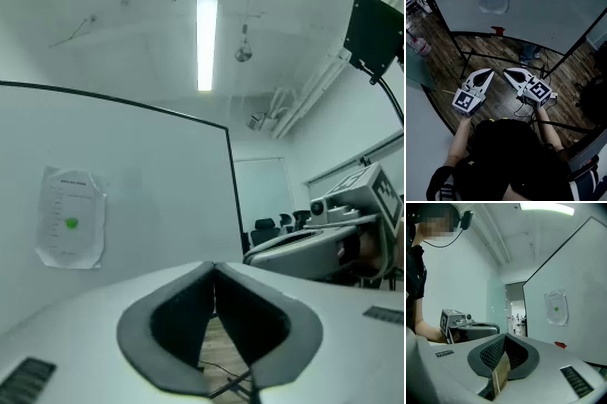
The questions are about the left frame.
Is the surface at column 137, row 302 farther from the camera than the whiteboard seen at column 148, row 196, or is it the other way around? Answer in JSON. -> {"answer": "whiteboard seen at column 148, row 196"}
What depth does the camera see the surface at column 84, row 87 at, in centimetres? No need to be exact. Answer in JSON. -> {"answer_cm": 222}
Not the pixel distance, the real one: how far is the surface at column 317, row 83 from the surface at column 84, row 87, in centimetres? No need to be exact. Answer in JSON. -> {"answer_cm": 373}
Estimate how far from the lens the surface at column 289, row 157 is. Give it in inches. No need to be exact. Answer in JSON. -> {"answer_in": 123}
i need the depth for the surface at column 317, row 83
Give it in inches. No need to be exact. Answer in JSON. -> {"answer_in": 66}
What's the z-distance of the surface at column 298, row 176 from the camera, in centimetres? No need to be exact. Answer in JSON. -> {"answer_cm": 303}
